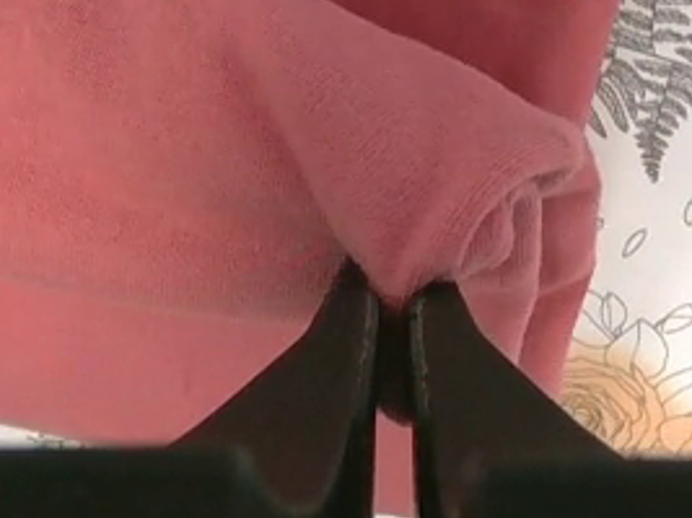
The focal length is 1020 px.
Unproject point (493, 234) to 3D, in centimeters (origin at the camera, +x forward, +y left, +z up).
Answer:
(13.7, -2.0, 0.4)

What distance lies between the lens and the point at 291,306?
0.16m

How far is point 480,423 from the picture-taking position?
8.6 centimetres

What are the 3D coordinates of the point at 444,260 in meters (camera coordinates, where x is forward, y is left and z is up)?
(0.134, -0.013, 0.000)

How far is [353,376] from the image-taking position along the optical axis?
3.88 inches

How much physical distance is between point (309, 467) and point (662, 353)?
0.648ft

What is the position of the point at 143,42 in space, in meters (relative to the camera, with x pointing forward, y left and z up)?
(0.150, 0.030, 0.032)

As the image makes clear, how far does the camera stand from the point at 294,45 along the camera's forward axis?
0.14m

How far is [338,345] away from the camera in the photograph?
0.11 metres

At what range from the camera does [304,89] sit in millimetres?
141

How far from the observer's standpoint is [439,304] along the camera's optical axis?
0.12 metres

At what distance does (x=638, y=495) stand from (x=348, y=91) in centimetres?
11.1

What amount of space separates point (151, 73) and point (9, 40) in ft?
0.08

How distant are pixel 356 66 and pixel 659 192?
0.380 ft

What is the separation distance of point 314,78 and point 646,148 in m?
0.11

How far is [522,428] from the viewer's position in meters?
0.09

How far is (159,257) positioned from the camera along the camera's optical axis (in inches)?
6.27
